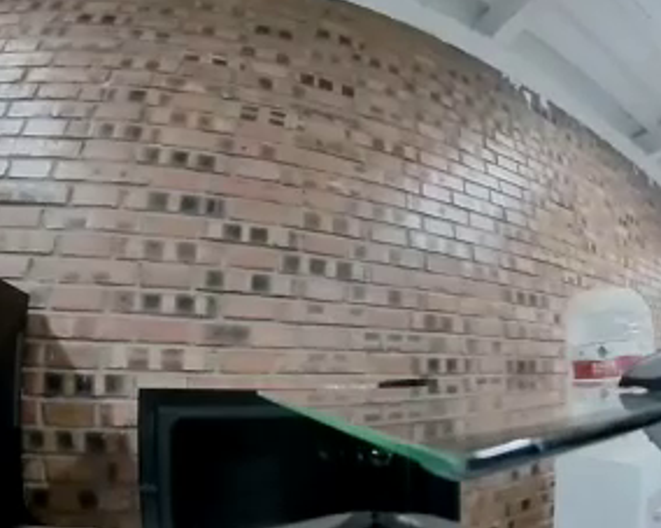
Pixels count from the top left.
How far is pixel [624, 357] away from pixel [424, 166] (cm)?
Looks like 80.6cm.
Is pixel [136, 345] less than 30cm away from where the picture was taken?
nope
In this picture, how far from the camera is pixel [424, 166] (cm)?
Maybe 110.5cm.
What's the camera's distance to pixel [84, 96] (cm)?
Looks like 79.5cm.
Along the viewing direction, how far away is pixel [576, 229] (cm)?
It's 136.7cm away.
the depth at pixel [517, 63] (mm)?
Somewhere near 1604mm.
